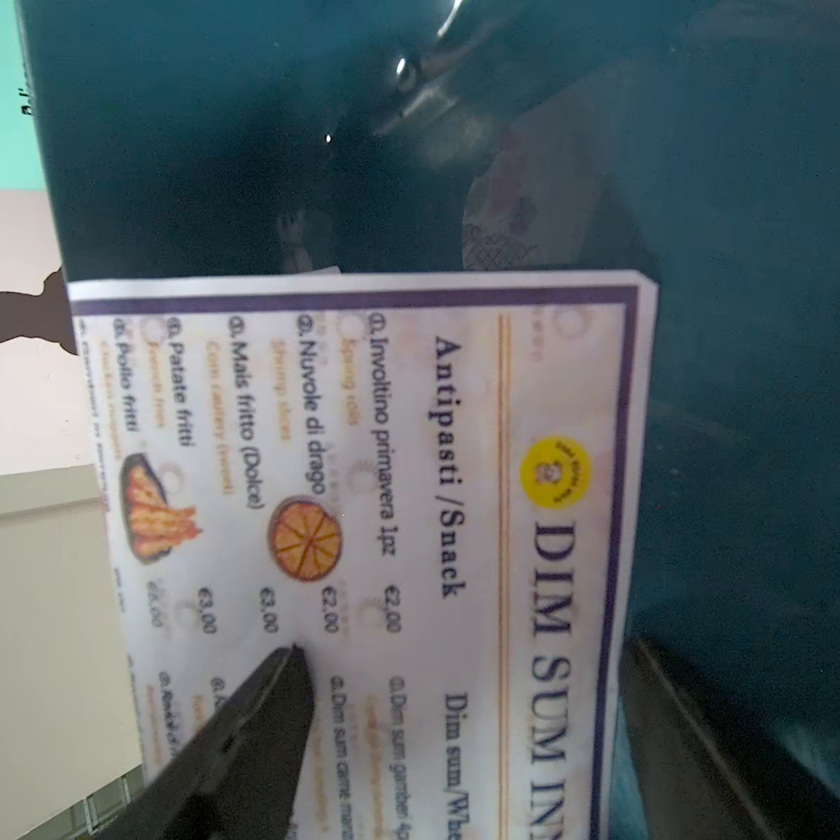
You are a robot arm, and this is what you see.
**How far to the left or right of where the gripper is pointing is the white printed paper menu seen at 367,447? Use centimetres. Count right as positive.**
-1.8

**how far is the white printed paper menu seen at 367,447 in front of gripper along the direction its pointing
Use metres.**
0.009

